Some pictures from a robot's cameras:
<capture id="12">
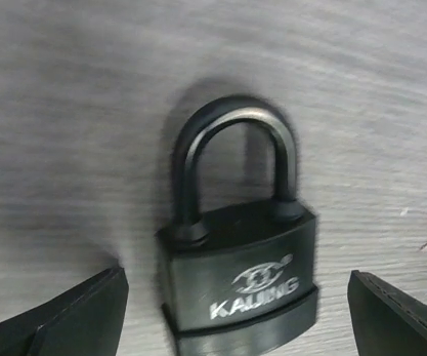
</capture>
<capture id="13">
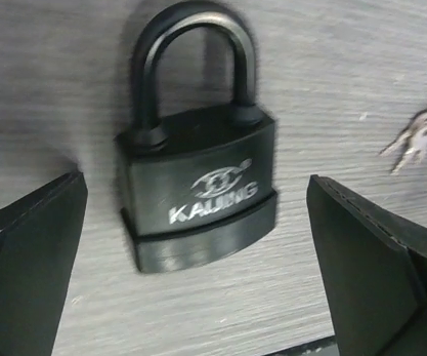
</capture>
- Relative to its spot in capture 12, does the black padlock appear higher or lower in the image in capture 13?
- Higher.
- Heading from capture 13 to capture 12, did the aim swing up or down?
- Up.
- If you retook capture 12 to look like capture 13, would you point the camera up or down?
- Down.
